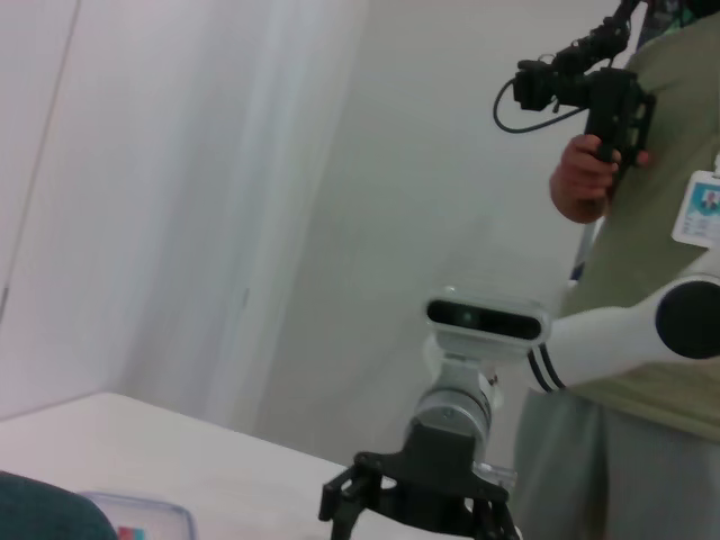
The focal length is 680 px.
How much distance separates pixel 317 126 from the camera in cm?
156.0

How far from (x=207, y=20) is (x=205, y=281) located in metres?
0.428

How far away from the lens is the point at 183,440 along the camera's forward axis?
2.773ft

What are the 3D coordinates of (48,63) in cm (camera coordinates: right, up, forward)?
(-27.8, 19.2, 63.4)

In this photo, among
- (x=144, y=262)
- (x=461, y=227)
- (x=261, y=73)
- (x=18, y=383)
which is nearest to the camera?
(x=18, y=383)

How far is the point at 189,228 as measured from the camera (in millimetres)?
1032

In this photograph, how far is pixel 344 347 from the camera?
67.52 inches

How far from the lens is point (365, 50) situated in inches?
67.18

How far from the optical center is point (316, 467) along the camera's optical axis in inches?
34.67

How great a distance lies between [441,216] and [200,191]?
79.9cm

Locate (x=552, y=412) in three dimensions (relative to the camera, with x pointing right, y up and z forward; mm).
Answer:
(292, -203, 1006)

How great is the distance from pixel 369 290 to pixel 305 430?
0.387 metres

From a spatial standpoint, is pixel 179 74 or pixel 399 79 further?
pixel 399 79

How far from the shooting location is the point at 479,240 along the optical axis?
5.551 ft

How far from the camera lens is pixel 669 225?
2.860 ft

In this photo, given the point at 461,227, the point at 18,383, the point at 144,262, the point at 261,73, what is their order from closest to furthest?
the point at 18,383
the point at 144,262
the point at 261,73
the point at 461,227

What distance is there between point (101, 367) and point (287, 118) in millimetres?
639

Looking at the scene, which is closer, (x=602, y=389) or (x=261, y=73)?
(x=602, y=389)

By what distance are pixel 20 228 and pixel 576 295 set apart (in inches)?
28.09

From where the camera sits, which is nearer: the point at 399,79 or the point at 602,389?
the point at 602,389

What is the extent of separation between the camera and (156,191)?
0.900 meters

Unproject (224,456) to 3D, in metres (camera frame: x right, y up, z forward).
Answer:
(-0.154, -0.221, 0.828)
